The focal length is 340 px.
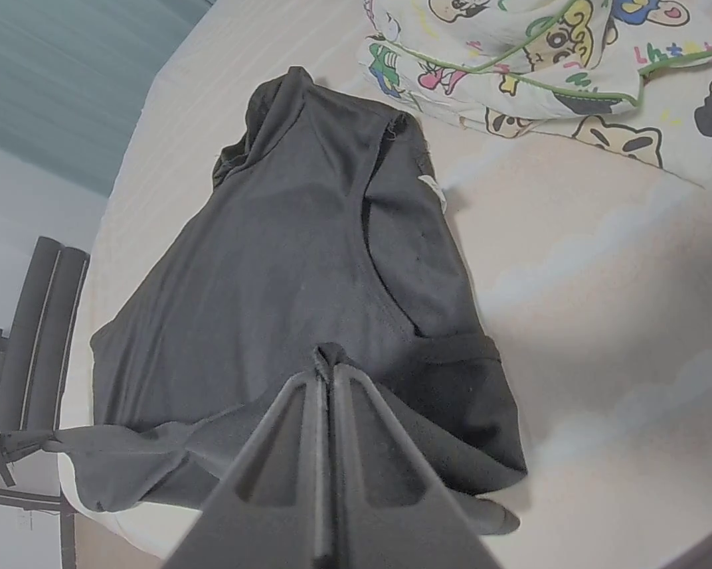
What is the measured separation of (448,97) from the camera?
0.604 feet

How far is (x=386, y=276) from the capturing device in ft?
0.705

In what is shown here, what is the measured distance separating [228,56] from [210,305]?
520mm

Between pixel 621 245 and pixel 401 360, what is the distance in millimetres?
124

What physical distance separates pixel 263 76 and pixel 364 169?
0.296 meters

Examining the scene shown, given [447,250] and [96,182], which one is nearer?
[447,250]

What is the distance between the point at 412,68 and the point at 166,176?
522mm

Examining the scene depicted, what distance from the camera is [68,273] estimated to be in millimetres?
1734

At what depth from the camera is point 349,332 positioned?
22.1 centimetres

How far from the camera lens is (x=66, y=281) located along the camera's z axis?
1.715 meters

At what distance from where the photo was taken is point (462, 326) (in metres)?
0.176

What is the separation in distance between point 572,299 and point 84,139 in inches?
95.82

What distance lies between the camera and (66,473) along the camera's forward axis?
0.513m

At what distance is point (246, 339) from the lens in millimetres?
280

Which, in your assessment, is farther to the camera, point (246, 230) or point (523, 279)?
point (246, 230)

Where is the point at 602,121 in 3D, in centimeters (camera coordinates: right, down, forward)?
(12.7, -7.4, 14.1)

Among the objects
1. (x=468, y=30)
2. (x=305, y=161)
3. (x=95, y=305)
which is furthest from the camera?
(x=95, y=305)

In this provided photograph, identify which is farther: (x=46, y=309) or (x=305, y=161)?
(x=46, y=309)

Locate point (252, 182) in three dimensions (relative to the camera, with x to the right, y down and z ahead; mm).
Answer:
(-106, -101, 331)

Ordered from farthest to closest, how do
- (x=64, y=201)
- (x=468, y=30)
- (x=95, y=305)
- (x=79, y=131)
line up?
(x=64, y=201) > (x=79, y=131) > (x=95, y=305) > (x=468, y=30)

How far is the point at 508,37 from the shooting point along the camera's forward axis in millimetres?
139

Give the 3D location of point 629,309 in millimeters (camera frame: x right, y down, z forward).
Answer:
(122, 17, 136)

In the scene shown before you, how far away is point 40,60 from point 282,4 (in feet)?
5.616
